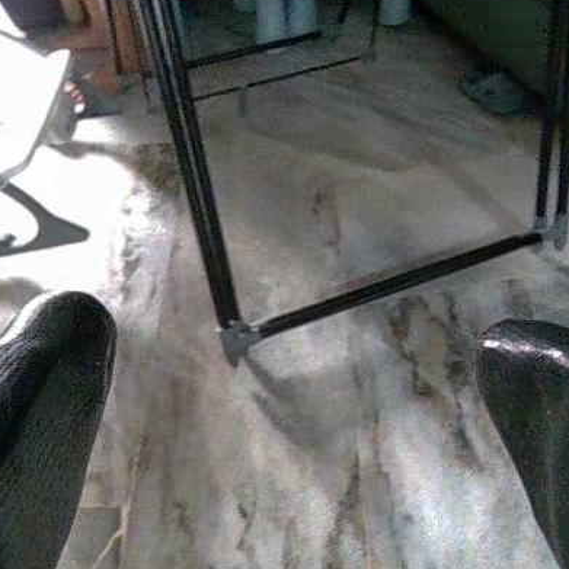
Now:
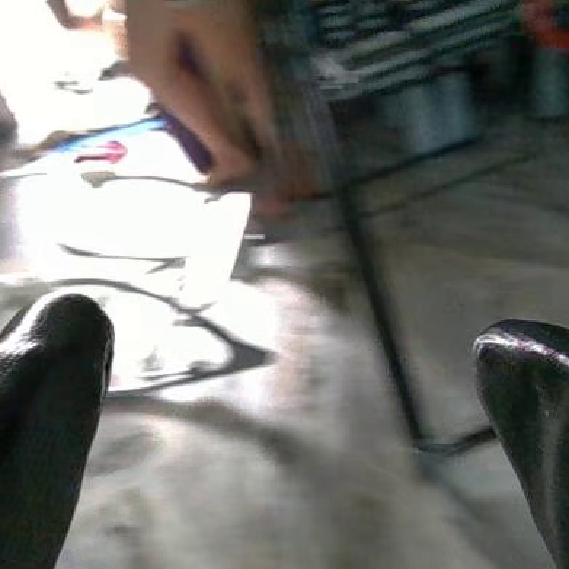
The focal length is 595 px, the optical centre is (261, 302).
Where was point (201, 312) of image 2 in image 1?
[11, 179]
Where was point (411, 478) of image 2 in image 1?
[217, 358]
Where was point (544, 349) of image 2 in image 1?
on the gripper
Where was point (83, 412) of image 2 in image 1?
on the gripper
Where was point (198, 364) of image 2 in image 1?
[4, 238]
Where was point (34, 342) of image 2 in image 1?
on the gripper
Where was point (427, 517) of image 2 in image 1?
[231, 395]
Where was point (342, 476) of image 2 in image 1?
[151, 357]
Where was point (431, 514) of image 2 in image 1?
[235, 393]
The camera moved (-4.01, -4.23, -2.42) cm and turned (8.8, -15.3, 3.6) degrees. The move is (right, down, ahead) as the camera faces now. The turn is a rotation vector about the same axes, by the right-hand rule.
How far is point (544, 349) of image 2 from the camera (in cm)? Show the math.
In image 1: it moves with the camera, so can't triangulate
Depth by eye ~ 8.6 cm
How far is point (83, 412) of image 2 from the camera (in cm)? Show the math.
In image 1: it moves with the camera, so can't triangulate
Depth by eye ~ 8.6 cm
